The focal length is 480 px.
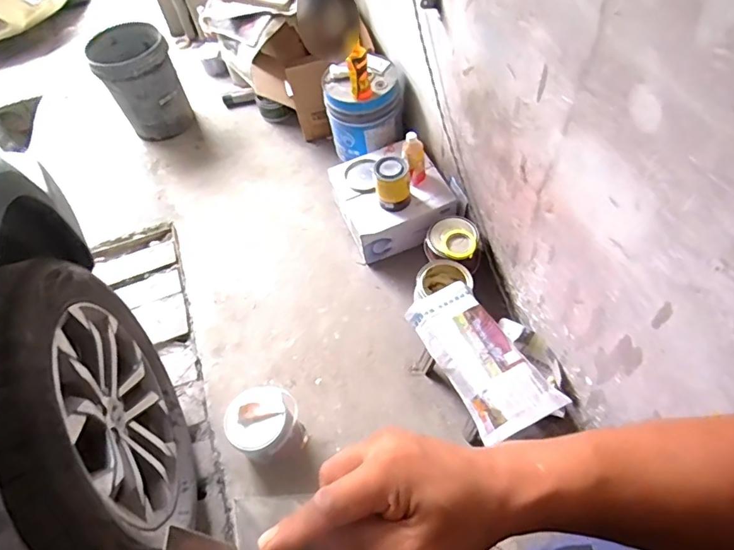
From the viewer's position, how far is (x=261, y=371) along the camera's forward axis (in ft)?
4.797

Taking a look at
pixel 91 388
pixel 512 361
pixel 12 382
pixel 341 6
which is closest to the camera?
pixel 12 382

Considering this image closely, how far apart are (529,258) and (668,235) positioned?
488mm

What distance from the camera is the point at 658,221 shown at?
76.4 cm

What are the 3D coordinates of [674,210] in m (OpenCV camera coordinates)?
(0.465, -0.097, 0.726)

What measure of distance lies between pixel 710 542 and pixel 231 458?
1.240 meters

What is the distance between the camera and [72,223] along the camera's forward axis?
126.6 centimetres

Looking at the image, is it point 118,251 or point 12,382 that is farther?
point 118,251

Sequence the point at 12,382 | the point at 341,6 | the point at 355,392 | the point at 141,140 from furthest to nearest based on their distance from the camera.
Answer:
the point at 141,140 → the point at 341,6 → the point at 355,392 → the point at 12,382

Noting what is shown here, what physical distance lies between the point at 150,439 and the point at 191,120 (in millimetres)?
1505

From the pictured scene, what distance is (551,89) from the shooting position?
90.7cm

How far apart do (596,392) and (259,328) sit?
0.979 m

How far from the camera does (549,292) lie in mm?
1209

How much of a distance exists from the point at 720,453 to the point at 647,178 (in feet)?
1.953

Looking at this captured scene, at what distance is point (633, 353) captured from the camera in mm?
957

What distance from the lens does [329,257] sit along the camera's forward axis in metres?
1.671

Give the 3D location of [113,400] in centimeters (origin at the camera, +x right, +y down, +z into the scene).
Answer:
(-56.8, 28.3, 108.7)

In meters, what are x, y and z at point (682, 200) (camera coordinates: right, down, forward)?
(0.465, -0.109, 0.707)

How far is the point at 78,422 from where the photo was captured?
87.1cm

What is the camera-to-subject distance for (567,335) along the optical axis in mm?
1201

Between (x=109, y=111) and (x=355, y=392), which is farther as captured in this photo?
(x=109, y=111)

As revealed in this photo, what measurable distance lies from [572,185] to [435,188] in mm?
670

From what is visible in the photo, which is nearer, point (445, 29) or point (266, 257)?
point (445, 29)
